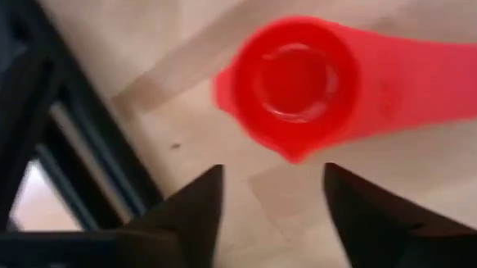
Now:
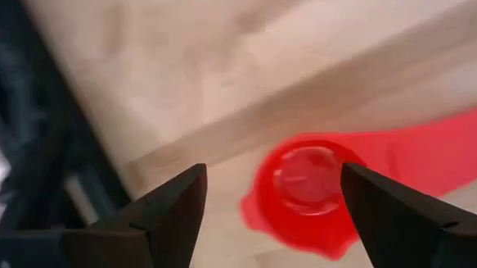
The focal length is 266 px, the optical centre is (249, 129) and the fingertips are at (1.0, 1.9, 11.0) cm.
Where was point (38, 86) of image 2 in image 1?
[13, 16]
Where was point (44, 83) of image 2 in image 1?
[17, 11]
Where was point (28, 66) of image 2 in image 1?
out of view
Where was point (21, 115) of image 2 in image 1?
out of view
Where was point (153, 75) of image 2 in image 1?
out of view
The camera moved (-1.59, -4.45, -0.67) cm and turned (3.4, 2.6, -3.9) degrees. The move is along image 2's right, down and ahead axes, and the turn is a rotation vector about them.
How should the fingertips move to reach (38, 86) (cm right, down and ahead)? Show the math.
In image 1: (13, 16)
Lens distortion: small
With the camera's turn undone = (13, 16) rotated by (-3.4, -2.6, 3.9) degrees = (5, 14)
Disparity in y = 14 - 86 = -72 px
Pixels from centre = 14 - 129 = -115 px
Depth = (focal length * move down - pixels from centre * move ahead) / disparity = (266 * (-4.45) - (-115) * (-0.67)) / (-72) = (-1183.7 - 77.05) / (-72) = -1260.75 / (-72) = 17.5 cm
Right of the camera: about -14.1 cm
Down from the camera: about -2.9 cm
Offset = (right, down, depth) - fingertips = (-14.1, -2.9, 17.5) - (1.0, 1.9, 11.0) = (-15.1, -4.8, 6.5) cm
Is that point where the fingertips would close? no
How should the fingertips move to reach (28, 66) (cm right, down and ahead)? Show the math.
In image 1: out of view, so can't triangulate
Estimated depth: about 17.9 cm
Right of the camera: about -15.1 cm
Down from the camera: about -4.3 cm
Offset = (right, down, depth) - fingertips = (-15.1, -4.3, 17.9) - (1.0, 1.9, 11.0) = (-16.1, -6.2, 6.9) cm
Is that point where the fingertips would close? no
